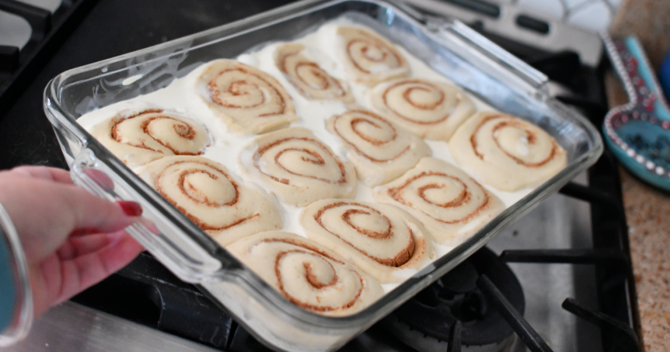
Comparing how far the spot at column 440, row 146 and the glass dish handle at column 143, row 229 are from the camera, the nearer is the glass dish handle at column 143, row 229.
The cinnamon roll at column 307, row 272 lies at roughly nineteen inches from the camera.
From the lens, the spot at column 123, row 292 is about twenty-one inches away.
The depth at the spot at column 135, row 40 is twenty-seven inches.
Relative to the camera, the spot at column 105, row 34 sits at a depth of twenty-six inches.
The straight-line distance between the glass dish handle at column 143, row 229 and the cinnamon roll at column 307, row 272 is four inches.
